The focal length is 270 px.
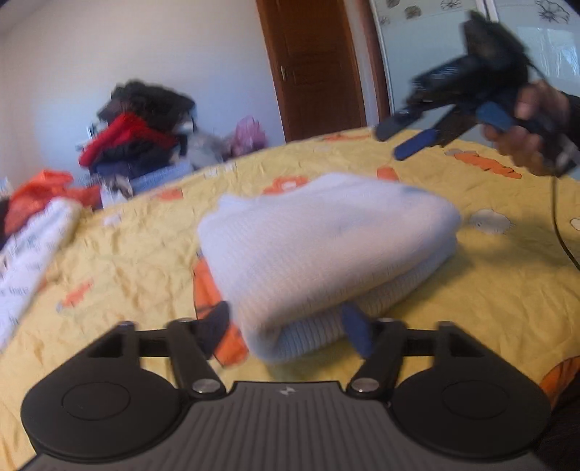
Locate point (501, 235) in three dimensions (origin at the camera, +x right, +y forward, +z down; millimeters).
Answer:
(276, 269, -7)

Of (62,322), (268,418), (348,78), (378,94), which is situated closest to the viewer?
(268,418)

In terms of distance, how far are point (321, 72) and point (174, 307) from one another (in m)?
2.68

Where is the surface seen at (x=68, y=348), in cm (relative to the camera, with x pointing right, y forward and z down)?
(-26.0, 22.4, 12.8)

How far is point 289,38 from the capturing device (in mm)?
2026

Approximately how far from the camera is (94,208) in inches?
30.19

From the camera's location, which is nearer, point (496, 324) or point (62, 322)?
point (496, 324)

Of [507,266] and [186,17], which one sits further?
[186,17]

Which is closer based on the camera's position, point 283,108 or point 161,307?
point 161,307

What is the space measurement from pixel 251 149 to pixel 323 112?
36.12 inches

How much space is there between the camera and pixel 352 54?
2259 mm

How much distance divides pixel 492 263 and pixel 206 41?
260.2cm

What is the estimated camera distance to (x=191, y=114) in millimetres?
2114

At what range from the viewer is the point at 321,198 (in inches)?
11.93

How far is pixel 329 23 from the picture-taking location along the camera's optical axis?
203.6 cm

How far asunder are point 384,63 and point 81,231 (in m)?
1.68

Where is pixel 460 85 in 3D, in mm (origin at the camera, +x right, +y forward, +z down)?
(134, 152, -121)

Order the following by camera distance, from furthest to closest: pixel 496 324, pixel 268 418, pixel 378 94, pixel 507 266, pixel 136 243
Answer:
1. pixel 378 94
2. pixel 136 243
3. pixel 507 266
4. pixel 496 324
5. pixel 268 418

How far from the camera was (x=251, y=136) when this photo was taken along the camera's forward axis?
209.7cm

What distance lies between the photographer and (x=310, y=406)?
5.3 cm

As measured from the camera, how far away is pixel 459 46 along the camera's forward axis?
0.76m

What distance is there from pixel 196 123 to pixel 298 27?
1352 mm

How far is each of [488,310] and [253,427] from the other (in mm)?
232
